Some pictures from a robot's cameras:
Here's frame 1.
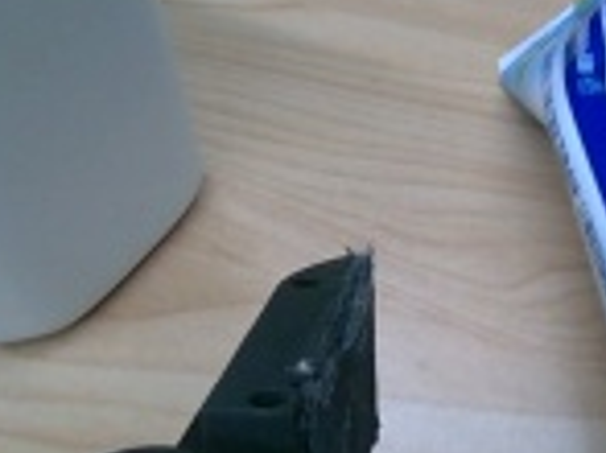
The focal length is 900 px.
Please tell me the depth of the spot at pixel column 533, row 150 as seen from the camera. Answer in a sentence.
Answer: The spot at pixel column 533, row 150 is at a depth of 22.3 centimetres.
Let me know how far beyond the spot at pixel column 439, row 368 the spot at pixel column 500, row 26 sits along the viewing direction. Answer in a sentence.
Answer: Compared with the spot at pixel column 439, row 368, the spot at pixel column 500, row 26 is farther from the lens by 7.5 centimetres.
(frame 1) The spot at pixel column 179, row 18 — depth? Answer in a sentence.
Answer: The range from the camera to the spot at pixel column 179, row 18 is 27.9 centimetres.
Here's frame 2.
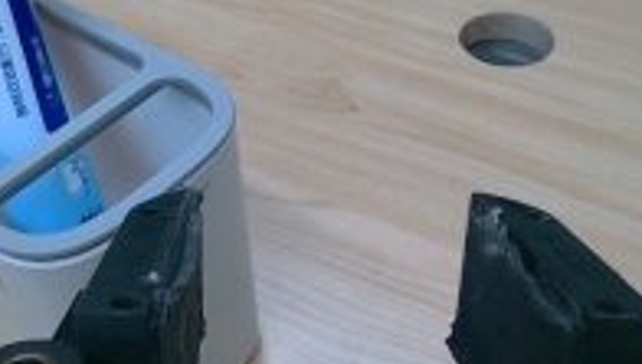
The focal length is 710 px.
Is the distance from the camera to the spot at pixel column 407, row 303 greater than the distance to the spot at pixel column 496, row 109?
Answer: no
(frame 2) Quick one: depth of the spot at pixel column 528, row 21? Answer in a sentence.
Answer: Measured from the camera, the spot at pixel column 528, row 21 is 41.0 centimetres away.
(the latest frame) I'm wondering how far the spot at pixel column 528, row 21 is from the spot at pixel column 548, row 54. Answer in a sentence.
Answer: The direct distance between the spot at pixel column 548, row 54 and the spot at pixel column 528, row 21 works out to 3.3 centimetres.
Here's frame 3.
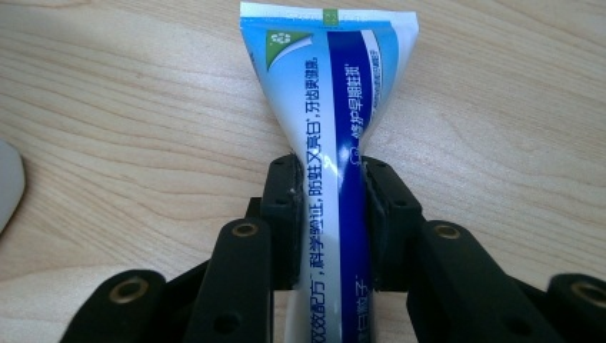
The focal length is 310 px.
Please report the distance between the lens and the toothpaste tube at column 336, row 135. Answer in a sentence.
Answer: The depth of the toothpaste tube at column 336, row 135 is 8.1 centimetres.
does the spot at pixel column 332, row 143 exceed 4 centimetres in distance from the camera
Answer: yes
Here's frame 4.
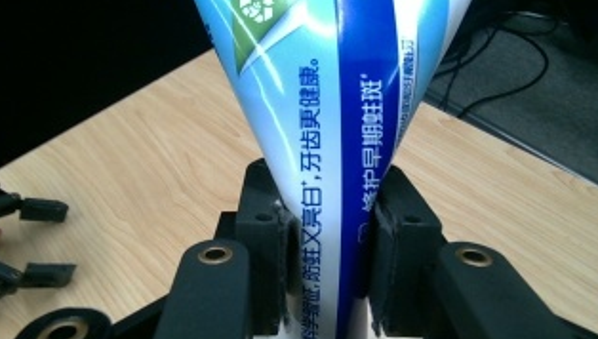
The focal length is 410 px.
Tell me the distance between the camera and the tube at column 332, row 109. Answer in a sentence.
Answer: From the lens, the tube at column 332, row 109 is about 7.6 centimetres away.
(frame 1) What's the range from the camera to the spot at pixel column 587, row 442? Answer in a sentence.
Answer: The estimated depth of the spot at pixel column 587, row 442 from the camera is 16.8 centimetres.
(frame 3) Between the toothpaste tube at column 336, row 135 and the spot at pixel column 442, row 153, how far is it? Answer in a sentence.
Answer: As the crow flies, the spot at pixel column 442, row 153 to the toothpaste tube at column 336, row 135 is 6.2 centimetres.
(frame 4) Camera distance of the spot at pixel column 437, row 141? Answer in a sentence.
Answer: The spot at pixel column 437, row 141 is at a depth of 43.2 centimetres.
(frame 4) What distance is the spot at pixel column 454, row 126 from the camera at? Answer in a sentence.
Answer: The z-distance from the camera to the spot at pixel column 454, row 126 is 44.4 centimetres.
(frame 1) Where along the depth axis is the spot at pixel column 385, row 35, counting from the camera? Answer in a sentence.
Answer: The distance between the lens and the spot at pixel column 385, row 35 is 26.2 centimetres.
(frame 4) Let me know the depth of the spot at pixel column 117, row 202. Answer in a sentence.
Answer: Relative to the camera, the spot at pixel column 117, row 202 sits at a depth of 41.8 centimetres.
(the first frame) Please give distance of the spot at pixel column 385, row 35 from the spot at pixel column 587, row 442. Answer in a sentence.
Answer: Going straight from the spot at pixel column 385, row 35 to the spot at pixel column 587, row 442 covers 13.9 centimetres.
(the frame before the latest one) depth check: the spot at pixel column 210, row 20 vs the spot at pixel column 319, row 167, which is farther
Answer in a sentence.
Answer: In terms of distance to the camera, between the spot at pixel column 210, row 20 and the spot at pixel column 319, row 167 the larger belongs to the spot at pixel column 210, row 20.
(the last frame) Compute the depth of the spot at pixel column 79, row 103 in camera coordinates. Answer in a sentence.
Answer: The distance from the camera to the spot at pixel column 79, row 103 comes out to 65.6 centimetres.
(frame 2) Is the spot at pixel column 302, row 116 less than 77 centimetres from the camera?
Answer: yes
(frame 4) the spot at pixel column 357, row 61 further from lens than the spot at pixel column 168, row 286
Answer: no
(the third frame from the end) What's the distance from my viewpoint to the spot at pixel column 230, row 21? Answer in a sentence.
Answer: Relative to the camera, the spot at pixel column 230, row 21 sits at a depth of 41.8 centimetres.
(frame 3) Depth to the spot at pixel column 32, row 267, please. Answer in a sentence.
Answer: Judging by eye, the spot at pixel column 32, row 267 is 11.6 centimetres from the camera.
